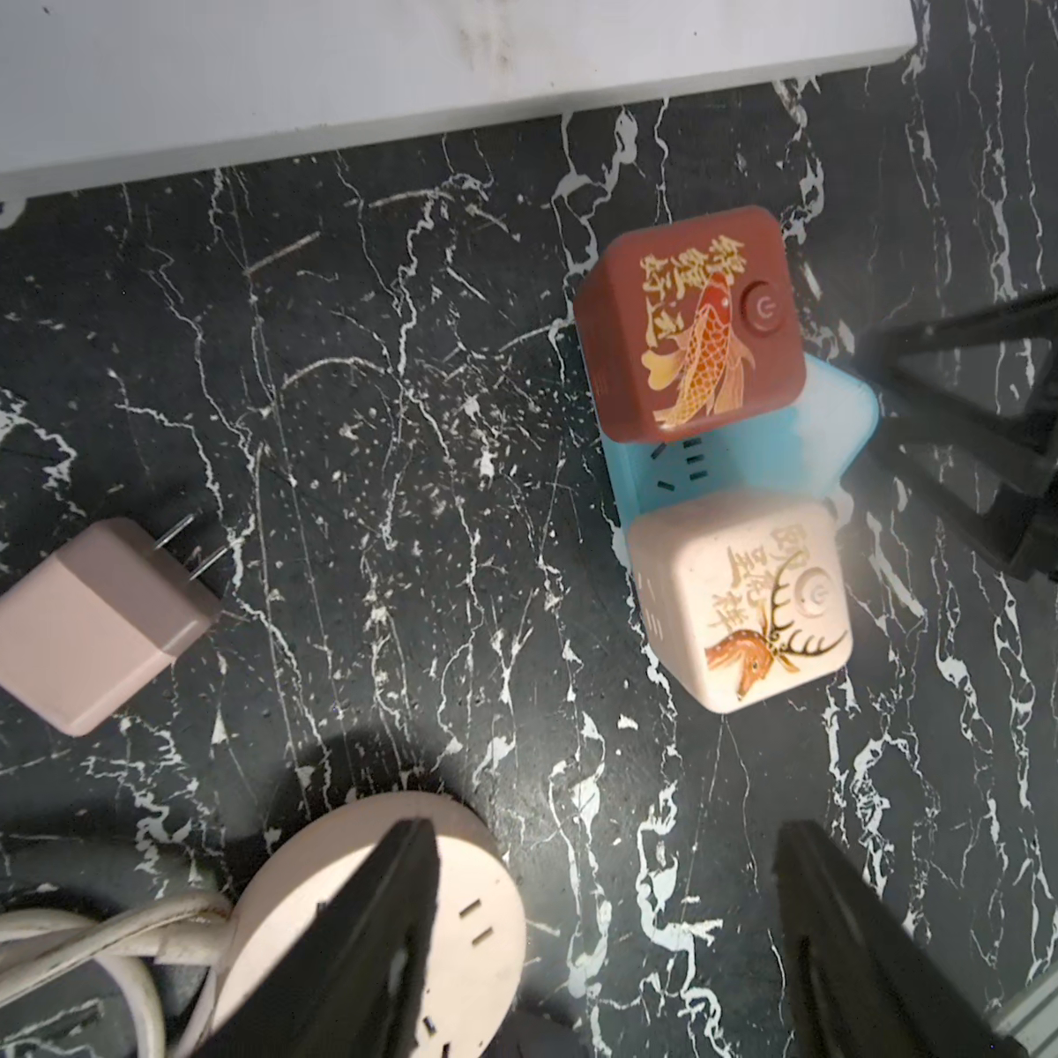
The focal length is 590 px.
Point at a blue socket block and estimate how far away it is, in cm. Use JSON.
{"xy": [826, 430], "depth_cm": 23.7}
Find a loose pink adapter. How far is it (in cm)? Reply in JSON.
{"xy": [90, 627], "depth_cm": 16.3}
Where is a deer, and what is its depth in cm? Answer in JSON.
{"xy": [741, 600], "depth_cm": 17.5}
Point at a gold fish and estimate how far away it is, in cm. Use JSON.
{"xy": [689, 320], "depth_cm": 16.4}
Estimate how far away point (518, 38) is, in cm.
21.6
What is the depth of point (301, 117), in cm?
18.8
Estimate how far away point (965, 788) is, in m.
0.350
